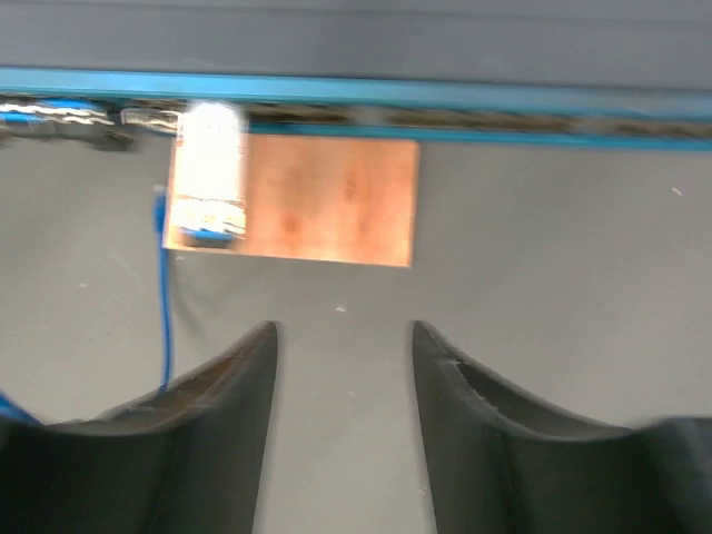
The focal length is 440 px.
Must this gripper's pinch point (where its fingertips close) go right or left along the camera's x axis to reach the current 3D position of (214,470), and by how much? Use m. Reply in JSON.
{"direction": "left", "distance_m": 0.021}

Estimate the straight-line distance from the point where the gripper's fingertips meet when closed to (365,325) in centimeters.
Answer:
25.6

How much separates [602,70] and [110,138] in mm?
134

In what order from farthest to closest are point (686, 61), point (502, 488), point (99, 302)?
point (99, 302) > point (686, 61) > point (502, 488)

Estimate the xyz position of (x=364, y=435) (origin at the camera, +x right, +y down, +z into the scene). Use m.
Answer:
(0.008, 0.152, 0.400)

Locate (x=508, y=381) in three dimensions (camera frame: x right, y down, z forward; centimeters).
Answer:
(14.3, 10.3, 40.5)

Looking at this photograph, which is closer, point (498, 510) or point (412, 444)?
point (498, 510)

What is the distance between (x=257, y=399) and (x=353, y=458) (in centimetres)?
32.4

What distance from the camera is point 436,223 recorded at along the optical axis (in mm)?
408

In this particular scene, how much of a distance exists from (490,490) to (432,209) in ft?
1.183

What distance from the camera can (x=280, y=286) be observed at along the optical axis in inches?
15.84

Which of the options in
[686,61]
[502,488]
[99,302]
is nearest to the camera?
[502,488]

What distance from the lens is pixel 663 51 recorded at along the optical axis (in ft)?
0.343

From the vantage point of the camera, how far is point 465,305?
406mm

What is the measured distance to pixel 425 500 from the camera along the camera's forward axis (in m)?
0.399

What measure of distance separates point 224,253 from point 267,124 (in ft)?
0.932

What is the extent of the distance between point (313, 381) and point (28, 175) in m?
0.326

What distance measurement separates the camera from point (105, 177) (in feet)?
1.319

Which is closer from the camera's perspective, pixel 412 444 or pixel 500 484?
pixel 500 484

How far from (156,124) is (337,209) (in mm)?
282

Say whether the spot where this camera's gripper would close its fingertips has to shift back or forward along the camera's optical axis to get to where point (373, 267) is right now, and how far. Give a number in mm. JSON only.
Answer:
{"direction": "forward", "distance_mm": 256}

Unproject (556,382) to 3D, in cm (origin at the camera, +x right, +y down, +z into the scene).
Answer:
(18.9, 10.5, 40.6)

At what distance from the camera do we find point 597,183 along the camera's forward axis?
0.415 metres

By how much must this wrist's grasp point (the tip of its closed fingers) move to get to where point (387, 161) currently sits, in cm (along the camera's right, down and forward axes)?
(3.3, -12.0, 25.2)

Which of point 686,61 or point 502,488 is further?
point 686,61

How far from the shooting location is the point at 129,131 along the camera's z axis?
0.429 ft

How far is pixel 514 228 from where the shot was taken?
1.347 ft
